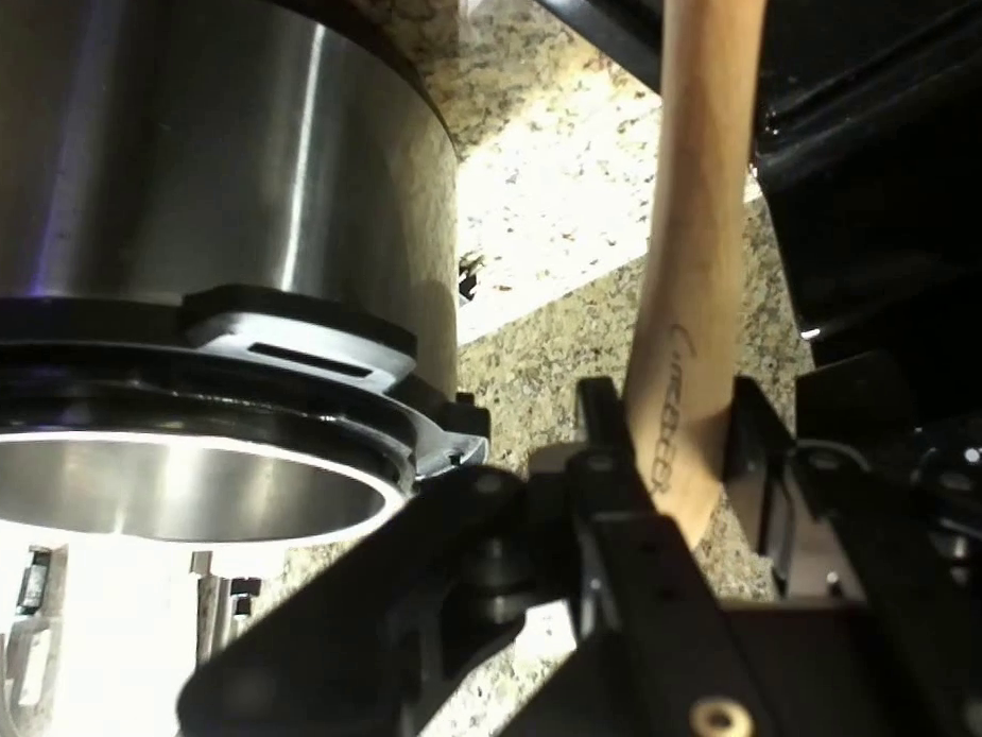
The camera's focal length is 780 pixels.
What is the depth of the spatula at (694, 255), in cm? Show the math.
Actual span: about 1.9 cm
Edge pixels: (648, 251), (742, 260)
Apparent span = sqrt((742 - 648)^2 + (260 - 251)^2) = 94 px
Depth = focal length * actual span / apparent span = 780 * 1.9 / 94 = 15.8 cm
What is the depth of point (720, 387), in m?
0.16
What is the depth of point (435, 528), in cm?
10.8
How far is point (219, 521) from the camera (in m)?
0.41
